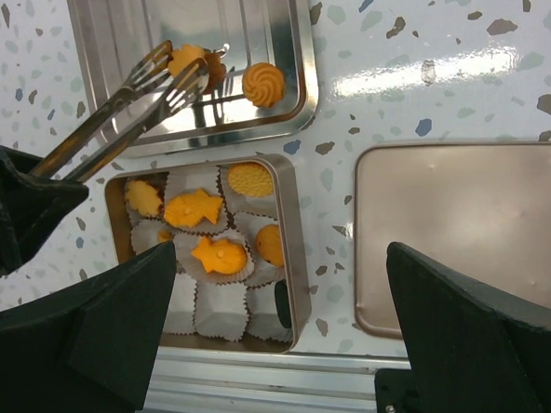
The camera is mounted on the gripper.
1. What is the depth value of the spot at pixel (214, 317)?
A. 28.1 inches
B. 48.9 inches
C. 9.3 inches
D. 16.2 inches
D. 16.2 inches
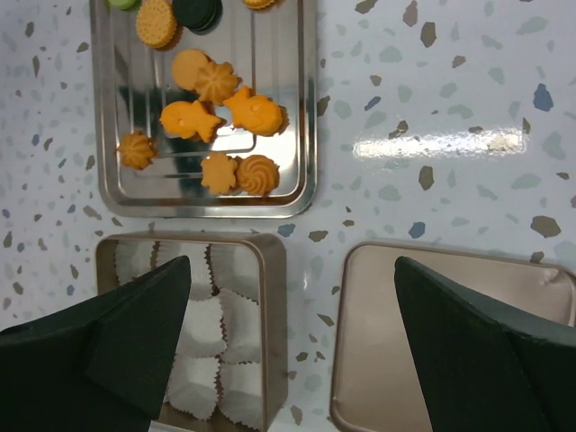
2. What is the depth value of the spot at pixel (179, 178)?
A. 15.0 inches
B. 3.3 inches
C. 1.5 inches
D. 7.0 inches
A. 15.0 inches
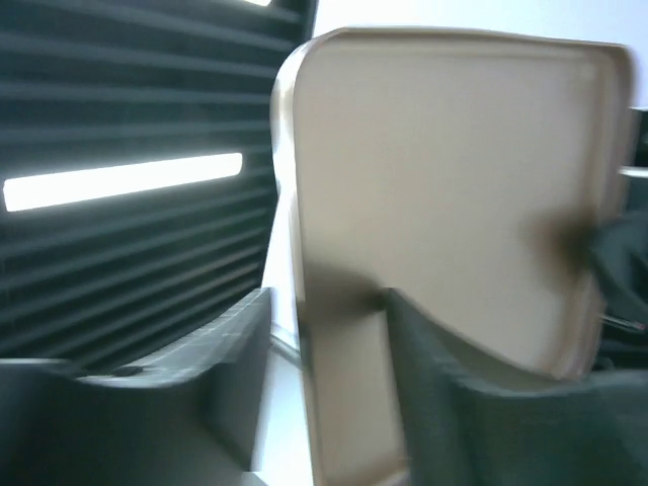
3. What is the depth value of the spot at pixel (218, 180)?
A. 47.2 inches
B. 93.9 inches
B. 93.9 inches
